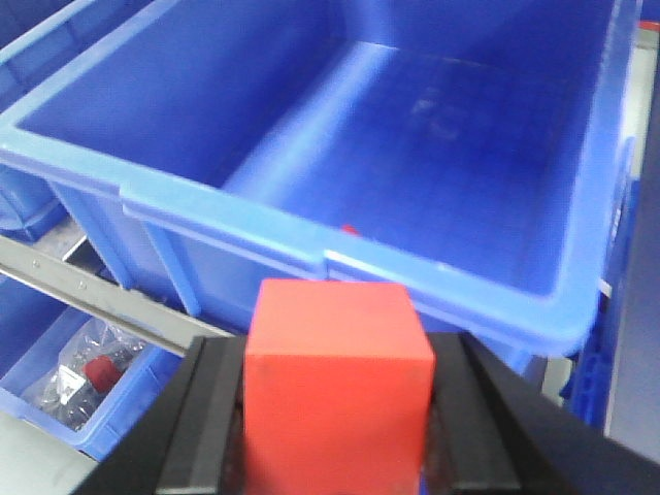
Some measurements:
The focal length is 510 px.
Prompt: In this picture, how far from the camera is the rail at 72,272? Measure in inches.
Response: Approximately 17.5 inches

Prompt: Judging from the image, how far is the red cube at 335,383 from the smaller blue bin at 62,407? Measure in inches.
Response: Approximately 37.1 inches

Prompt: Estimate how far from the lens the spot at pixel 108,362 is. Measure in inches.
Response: Approximately 36.8 inches

